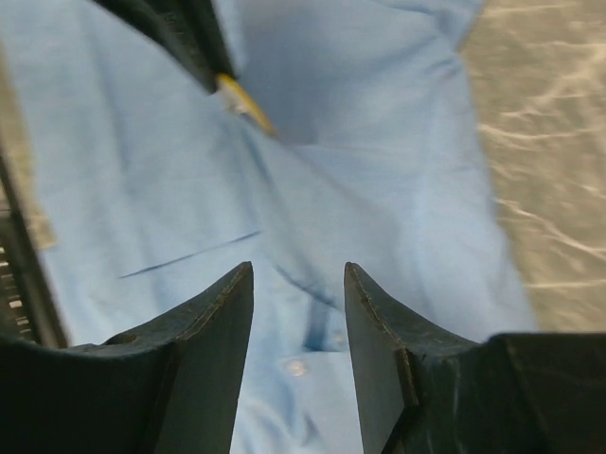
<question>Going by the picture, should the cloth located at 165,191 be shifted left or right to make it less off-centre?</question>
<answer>right</answer>
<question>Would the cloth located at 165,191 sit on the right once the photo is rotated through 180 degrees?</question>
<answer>yes</answer>
